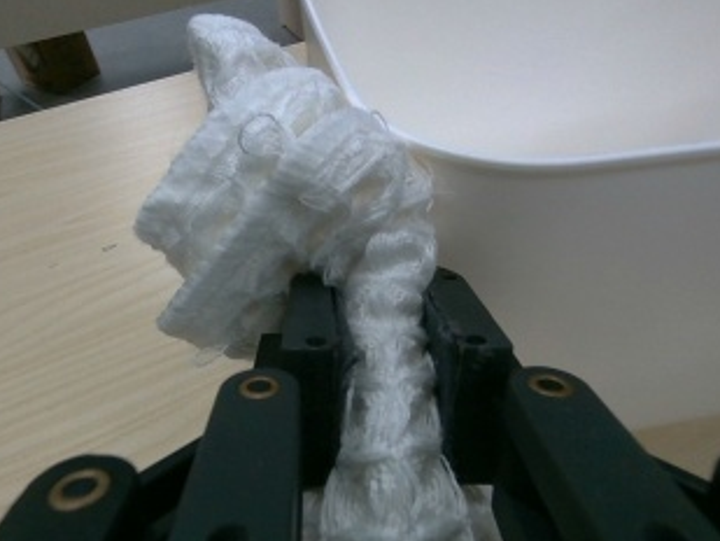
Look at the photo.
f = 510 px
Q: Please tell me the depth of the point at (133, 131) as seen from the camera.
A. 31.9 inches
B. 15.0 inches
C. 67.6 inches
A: B. 15.0 inches
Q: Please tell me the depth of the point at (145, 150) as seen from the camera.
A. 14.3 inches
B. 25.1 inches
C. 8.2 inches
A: A. 14.3 inches
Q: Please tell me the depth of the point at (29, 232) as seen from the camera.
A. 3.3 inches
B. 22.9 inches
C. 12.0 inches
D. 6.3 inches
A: C. 12.0 inches
